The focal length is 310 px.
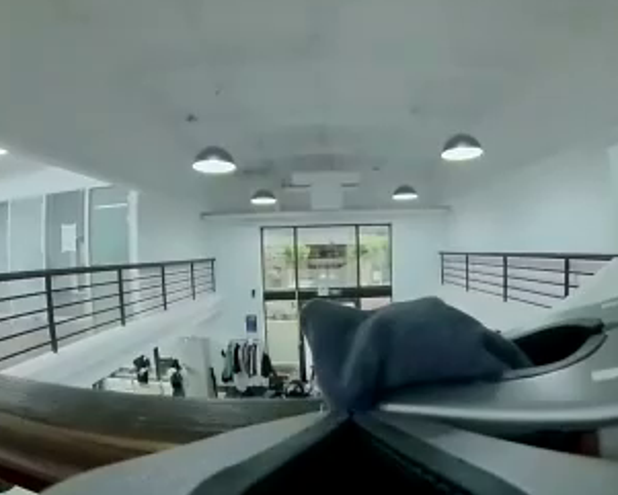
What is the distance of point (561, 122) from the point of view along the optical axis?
288.2 centimetres

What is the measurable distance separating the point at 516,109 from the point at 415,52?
1.741m

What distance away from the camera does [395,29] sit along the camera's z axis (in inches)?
115.89

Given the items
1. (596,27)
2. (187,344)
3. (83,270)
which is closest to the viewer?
(596,27)

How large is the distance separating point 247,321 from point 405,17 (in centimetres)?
697.0

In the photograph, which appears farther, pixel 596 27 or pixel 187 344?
pixel 187 344

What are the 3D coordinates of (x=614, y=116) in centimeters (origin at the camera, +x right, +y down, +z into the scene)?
(293.4, -134.5, 208.6)

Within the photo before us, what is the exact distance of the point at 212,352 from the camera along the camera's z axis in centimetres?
754.1

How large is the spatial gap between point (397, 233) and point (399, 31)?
5.343m

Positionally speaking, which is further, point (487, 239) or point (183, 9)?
point (487, 239)

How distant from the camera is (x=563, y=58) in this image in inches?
100.21

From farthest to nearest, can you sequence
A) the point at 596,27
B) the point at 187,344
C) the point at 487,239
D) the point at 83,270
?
1. the point at 187,344
2. the point at 487,239
3. the point at 83,270
4. the point at 596,27

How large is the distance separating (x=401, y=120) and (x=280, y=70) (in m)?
2.121

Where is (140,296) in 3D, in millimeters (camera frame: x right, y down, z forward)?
(-2768, 783, 4812)

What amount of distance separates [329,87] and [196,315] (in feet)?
15.372

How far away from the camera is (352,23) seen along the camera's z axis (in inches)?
114.63

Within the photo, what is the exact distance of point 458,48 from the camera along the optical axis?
3.062m

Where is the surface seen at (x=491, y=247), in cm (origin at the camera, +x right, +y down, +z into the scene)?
(336.1, -2.2, 516.7)

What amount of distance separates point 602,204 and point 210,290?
7561 mm

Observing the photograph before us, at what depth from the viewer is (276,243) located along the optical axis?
7.916 meters

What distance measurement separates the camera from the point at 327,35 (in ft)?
10.208

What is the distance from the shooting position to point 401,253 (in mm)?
7730

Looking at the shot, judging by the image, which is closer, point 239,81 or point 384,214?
point 239,81
